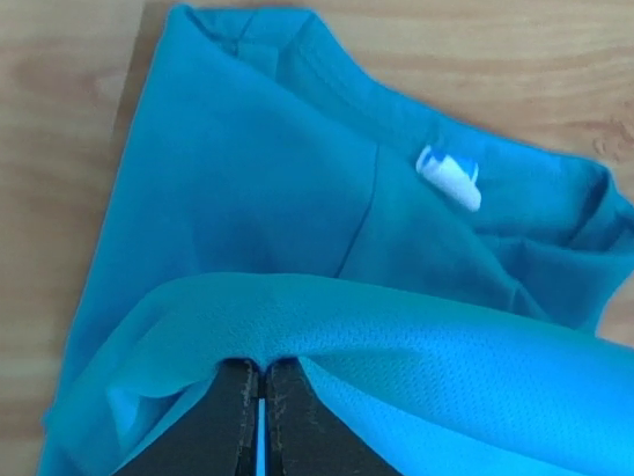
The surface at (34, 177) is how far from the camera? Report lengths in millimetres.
223
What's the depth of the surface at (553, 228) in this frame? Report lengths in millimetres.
316
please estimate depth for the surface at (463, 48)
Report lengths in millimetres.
281
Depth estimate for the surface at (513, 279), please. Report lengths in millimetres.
305
